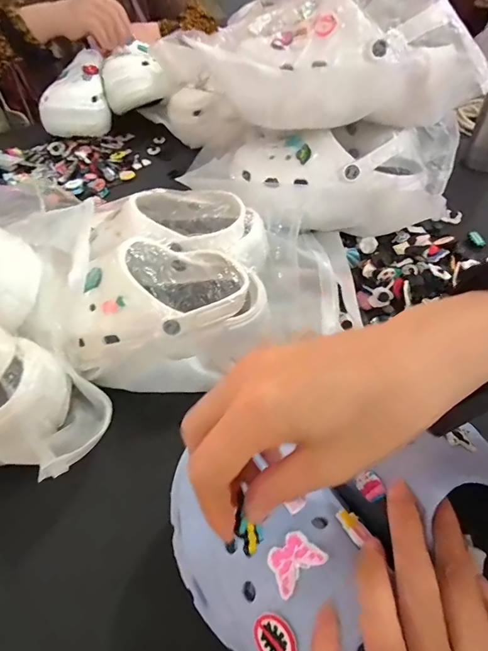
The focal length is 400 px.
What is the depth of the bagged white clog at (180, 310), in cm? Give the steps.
Edges: (76, 310), (264, 310)
Actual size ≈ 18.3 cm
Apparent size = 264 − 76 = 188 px
Distance from the camera = focal length × actual size / apparent size = 400 × 18.3 / 188 = 38.9 cm
